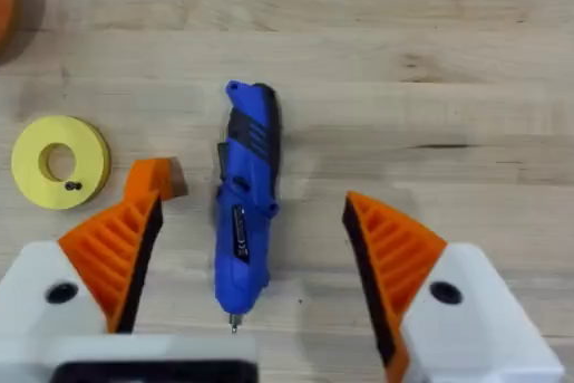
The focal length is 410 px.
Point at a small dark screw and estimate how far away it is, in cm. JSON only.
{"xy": [73, 185], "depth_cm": 37.0}
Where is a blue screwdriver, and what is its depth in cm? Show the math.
Position in the image: (251, 147)
Endpoints: (245, 313), (250, 85)
Apparent size = sqrt((250 - 245)^2 + (313 - 85)^2) = 228 px
Real size: about 19.6 cm
Distance = focal length * real size / apparent size = 410 * 19.6 / 228 = 35.2 cm
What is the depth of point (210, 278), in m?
0.392
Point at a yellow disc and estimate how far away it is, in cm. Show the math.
Position in the image: (52, 131)
Endpoints: (11, 163), (109, 163)
Apparent size = 109 - 11 = 98 px
Real size: about 9.2 cm
Distance = focal length * real size / apparent size = 410 * 9.2 / 98 = 38.5 cm
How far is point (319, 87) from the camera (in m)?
0.381
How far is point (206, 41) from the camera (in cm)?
38.5
